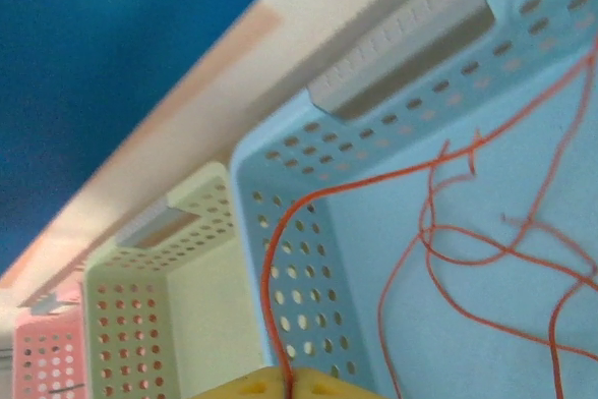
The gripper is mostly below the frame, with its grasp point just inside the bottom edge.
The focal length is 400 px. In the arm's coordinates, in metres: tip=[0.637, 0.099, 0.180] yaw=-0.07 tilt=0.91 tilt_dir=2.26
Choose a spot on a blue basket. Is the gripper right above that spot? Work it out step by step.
Blue basket: pixel (307, 275)
Where the gripper would land: (482, 342)
Error right in the image ≈ -0.086 m
Error up in the image ≈ 0.035 m
Image right, in the arm's axes = (cos(yaw), sin(yaw)) = (cos(-0.07), sin(-0.07)) = (0.998, -0.070)
Image up, in the arm's axes = (-sin(yaw), cos(yaw)) = (0.070, 0.998)
Move = error right · image right + error up · image up = -0.086 · (0.998, -0.070) + 0.035 · (0.070, 0.998) = (-0.083, 0.041) m
Goal = tip + move = (0.637, 0.099) + (-0.083, 0.041) = (0.554, 0.140) m
Distance to move = √((-0.083)² + 0.041²) = 0.093 m
Lined up (within 0.02 m)? 0.093 ≥ 0.02, so no
